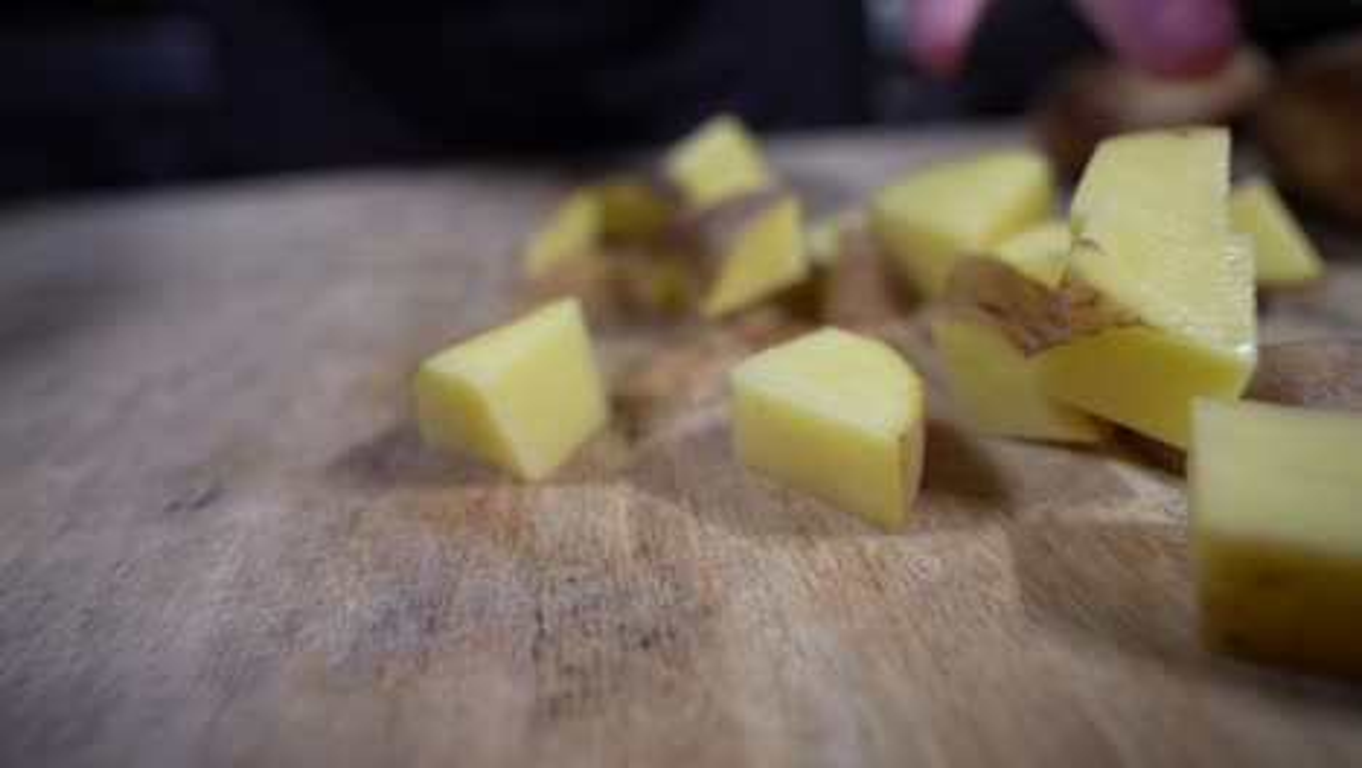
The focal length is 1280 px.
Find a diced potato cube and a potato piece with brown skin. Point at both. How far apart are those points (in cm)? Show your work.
Diced potato cube: pixel (1153, 286), depth ≈ 16.8 cm
Potato piece with brown skin: pixel (1002, 304), depth ≈ 18.1 cm
Gap across the image ≈ 1.7 cm
Depth gap = 18.1 - 16.8 = 1.3 cm
Total distance = √(gap across the image² + depth gap²) = √(1.7² + 1.3²) = 2.1 cm
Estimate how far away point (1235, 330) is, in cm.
16.5
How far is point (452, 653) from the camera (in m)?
0.155
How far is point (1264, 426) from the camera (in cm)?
14.8
